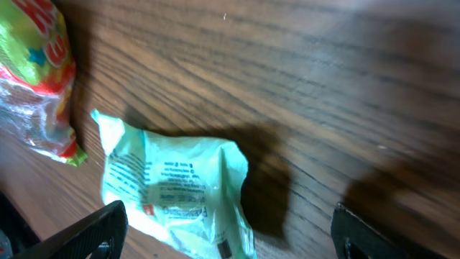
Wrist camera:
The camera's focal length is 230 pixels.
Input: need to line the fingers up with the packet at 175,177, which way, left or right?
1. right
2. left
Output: 2
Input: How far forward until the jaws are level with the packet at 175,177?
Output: 0.8 in
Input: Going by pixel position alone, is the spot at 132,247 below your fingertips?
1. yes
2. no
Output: 1
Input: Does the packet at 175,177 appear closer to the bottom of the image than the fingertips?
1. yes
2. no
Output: 2
